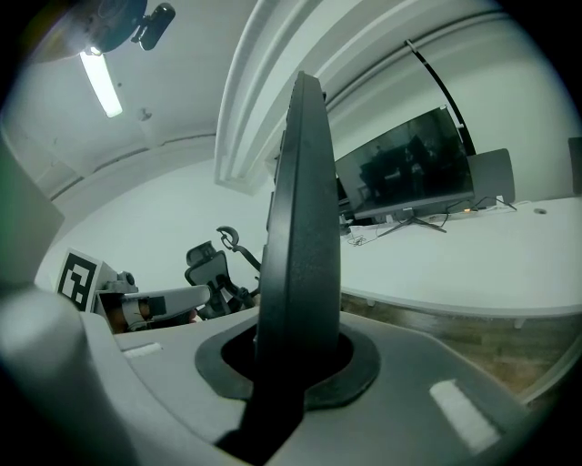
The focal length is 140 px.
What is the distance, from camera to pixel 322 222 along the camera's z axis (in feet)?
0.231

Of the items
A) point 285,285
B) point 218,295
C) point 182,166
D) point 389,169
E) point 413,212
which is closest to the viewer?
point 285,285

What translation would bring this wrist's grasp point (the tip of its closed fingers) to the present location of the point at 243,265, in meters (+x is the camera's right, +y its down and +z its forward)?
(-0.784, 0.442, 2.047)

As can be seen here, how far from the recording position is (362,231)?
2.813 ft

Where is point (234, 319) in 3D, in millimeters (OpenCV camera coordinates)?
(-39, 58, 82)

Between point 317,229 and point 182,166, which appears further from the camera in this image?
point 182,166

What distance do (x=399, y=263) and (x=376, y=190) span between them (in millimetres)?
385

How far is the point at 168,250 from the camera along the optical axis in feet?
5.225

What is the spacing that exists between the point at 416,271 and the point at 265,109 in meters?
1.633

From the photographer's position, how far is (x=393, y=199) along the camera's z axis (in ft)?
1.855

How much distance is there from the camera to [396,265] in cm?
41.3

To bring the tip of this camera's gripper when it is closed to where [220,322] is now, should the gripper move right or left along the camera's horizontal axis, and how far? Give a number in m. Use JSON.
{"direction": "left", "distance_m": 0.040}

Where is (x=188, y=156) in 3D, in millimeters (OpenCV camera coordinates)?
(-1766, -1354, 1847)

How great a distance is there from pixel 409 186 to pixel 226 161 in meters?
2.041

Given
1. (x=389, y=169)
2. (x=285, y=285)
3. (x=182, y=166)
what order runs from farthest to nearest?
(x=182, y=166), (x=389, y=169), (x=285, y=285)

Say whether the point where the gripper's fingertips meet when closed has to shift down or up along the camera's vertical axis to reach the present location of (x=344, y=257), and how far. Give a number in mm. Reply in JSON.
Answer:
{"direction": "down", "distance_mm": 58}

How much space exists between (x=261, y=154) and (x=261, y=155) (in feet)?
0.050

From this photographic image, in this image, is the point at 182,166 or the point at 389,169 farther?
the point at 182,166

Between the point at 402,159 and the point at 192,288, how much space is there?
775mm

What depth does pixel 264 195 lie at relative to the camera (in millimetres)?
2058

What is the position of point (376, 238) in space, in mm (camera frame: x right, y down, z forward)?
(446, 21, 663)

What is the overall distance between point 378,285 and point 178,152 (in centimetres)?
303.6

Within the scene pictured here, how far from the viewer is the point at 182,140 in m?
1.785

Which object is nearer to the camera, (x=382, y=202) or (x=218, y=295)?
(x=382, y=202)

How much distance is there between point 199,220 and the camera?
6.185 ft

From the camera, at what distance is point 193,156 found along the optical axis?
188.8cm

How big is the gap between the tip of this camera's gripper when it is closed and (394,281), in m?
0.416
